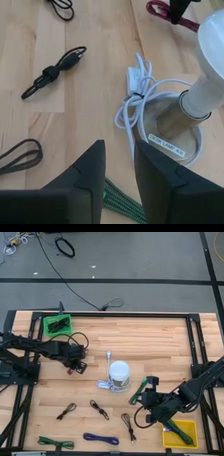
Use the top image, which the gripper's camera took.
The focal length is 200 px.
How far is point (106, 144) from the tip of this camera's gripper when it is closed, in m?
0.16

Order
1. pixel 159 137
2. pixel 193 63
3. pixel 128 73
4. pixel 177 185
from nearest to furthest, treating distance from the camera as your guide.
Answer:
pixel 177 185 → pixel 159 137 → pixel 128 73 → pixel 193 63

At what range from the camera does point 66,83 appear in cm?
29.8

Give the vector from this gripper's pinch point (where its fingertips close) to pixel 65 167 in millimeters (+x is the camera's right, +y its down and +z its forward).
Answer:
(-63, 49, 135)

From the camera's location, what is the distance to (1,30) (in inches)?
12.40

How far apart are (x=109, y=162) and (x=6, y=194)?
0.763 ft

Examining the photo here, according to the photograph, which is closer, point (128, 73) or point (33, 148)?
point (33, 148)

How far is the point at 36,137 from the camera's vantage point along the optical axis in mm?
252

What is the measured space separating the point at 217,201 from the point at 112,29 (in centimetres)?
37.1

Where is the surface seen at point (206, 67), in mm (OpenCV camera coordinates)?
(69, -33, 151)

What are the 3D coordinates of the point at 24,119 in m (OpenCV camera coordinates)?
(-0.115, 0.009, 0.259)

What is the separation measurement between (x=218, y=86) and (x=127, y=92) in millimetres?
156

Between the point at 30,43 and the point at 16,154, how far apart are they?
7.11 inches

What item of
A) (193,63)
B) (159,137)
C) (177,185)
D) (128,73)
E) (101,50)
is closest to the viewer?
(177,185)

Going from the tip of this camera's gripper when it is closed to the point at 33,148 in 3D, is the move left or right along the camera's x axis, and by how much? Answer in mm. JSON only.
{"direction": "left", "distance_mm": 103}

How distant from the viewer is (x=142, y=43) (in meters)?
0.38

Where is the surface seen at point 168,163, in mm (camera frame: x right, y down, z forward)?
(21, 20, 78)

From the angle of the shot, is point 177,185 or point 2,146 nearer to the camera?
point 177,185

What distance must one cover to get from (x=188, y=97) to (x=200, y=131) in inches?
3.45

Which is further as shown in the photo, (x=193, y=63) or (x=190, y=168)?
(x=193, y=63)

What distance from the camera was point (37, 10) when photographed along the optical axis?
0.35m

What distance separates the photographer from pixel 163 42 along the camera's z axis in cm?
39.0

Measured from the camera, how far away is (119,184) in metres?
0.25

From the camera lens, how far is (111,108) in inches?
11.69

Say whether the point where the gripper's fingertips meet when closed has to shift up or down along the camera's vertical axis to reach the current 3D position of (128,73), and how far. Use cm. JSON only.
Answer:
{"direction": "up", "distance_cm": 7.9}

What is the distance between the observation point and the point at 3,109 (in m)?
0.26

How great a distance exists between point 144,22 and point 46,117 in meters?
0.28
